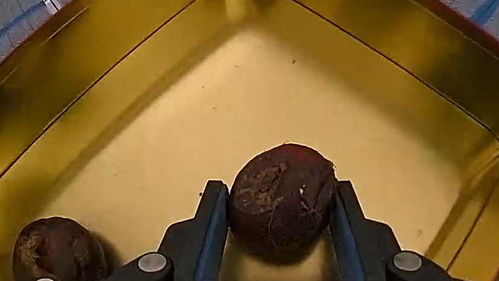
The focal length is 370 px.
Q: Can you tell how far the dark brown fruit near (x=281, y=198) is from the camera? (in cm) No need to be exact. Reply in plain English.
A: The picture puts the dark brown fruit near (x=281, y=198) at a depth of 10 cm.
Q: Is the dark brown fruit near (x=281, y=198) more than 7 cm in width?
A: No
